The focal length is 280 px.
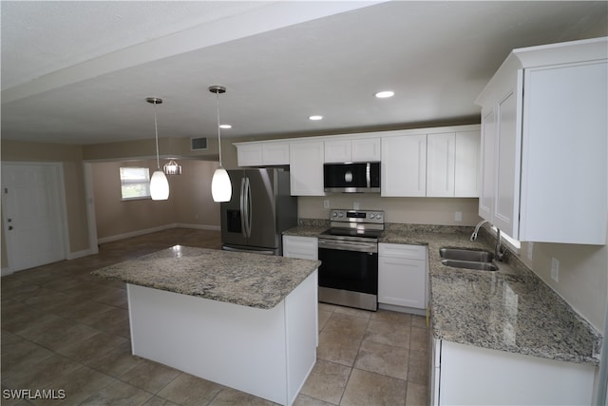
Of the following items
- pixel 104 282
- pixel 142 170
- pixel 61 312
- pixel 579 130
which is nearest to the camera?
pixel 579 130

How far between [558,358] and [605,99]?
1067 millimetres

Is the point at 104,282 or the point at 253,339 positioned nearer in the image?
the point at 253,339

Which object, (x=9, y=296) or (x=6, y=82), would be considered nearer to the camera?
(x=6, y=82)

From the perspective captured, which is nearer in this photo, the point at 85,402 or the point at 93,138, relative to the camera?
the point at 85,402

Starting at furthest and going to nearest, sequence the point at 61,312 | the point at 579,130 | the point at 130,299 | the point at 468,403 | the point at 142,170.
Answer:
1. the point at 142,170
2. the point at 61,312
3. the point at 130,299
4. the point at 468,403
5. the point at 579,130

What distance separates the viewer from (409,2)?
1.11 metres

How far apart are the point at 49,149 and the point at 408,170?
254 inches

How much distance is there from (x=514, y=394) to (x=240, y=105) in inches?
106

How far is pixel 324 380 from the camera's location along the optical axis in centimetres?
223

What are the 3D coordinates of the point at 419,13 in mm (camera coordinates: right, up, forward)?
(488, 799, 1179)

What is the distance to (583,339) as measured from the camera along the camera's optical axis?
1.21 metres

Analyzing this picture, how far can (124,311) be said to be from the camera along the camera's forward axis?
3.47m

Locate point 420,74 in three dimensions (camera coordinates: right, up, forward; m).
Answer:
(0.78, 0.86, 1.87)

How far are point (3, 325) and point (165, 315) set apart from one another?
2434mm

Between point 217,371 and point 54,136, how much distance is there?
464 centimetres

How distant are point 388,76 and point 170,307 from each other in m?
2.44

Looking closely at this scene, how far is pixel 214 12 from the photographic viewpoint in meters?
1.32

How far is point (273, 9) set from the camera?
1265mm

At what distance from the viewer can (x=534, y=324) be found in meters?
1.38

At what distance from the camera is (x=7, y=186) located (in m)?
4.89

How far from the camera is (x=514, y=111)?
1251 millimetres

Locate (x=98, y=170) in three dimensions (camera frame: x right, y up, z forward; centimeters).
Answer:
(-516, 81, 699)
